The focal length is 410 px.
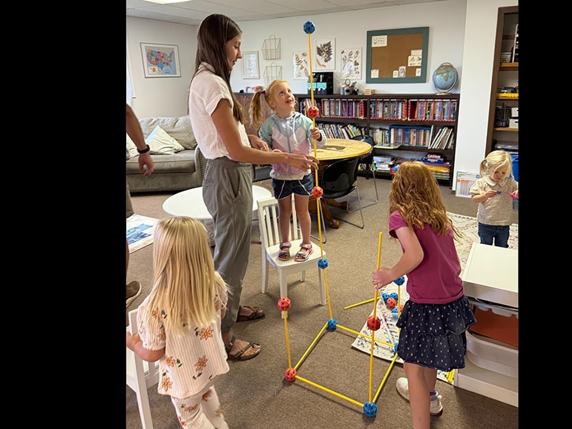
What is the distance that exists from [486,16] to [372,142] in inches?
71.2

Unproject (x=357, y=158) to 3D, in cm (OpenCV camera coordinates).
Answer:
(66, -51, 370)

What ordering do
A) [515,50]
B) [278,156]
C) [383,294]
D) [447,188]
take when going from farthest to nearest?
1. [447,188]
2. [515,50]
3. [383,294]
4. [278,156]

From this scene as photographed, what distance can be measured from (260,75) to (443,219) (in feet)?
19.1

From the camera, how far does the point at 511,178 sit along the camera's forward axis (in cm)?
231

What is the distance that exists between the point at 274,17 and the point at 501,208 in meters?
5.03

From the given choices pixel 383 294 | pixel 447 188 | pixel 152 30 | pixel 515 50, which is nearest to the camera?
pixel 383 294

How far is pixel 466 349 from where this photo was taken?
181 cm

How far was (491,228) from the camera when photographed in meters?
2.41

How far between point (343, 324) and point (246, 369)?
0.64 metres

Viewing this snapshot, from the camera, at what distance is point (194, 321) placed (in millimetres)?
1411

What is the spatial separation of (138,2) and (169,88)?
1.94 meters

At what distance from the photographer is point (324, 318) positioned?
2.44 meters

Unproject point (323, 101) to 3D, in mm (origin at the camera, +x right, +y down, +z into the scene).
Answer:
(548, -1657, 5904)

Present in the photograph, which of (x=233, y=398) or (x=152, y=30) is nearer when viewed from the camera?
(x=233, y=398)

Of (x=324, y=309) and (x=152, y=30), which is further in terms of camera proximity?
(x=152, y=30)

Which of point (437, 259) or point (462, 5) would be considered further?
point (462, 5)

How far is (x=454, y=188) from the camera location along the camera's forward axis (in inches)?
190

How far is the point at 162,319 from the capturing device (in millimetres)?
1371

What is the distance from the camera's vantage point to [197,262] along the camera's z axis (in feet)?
4.62

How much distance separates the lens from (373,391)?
1844 mm

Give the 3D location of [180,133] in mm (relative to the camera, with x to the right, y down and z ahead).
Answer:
(-1439, -1108, 5706)

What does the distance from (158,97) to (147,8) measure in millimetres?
1519
